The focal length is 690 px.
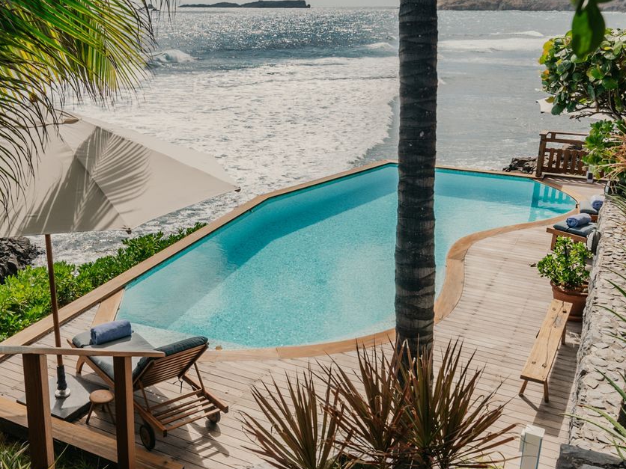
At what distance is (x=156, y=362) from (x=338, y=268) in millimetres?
7152

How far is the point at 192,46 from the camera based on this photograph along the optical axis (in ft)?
253

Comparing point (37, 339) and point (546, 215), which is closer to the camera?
point (37, 339)

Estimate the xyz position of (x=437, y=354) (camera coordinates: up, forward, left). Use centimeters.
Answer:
(-133, 793, -135)

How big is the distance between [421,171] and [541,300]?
5.28 metres

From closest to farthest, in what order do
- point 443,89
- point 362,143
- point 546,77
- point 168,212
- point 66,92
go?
point 66,92, point 168,212, point 546,77, point 362,143, point 443,89

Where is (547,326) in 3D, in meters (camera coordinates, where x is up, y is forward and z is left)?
(-0.96, 7.61, -2.43)

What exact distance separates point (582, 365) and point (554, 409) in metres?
1.89

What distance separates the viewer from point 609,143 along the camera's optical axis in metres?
9.76

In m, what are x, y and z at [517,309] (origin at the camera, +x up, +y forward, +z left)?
(-0.95, 9.24, -2.58)

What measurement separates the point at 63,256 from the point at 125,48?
13.3 m

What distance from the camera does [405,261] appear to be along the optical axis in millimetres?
4986

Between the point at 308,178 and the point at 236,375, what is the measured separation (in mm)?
18630

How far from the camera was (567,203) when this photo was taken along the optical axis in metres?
16.0

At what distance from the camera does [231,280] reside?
469 inches

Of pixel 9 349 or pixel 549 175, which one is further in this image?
pixel 549 175

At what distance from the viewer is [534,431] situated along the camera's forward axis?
549 cm

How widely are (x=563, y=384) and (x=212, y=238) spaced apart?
24.4 ft

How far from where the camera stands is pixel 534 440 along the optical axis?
216 inches

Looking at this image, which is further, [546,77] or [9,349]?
[546,77]

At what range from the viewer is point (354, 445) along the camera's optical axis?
434 centimetres

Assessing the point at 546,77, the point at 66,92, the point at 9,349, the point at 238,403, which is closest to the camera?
the point at 9,349

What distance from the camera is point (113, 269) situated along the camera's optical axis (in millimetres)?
10895
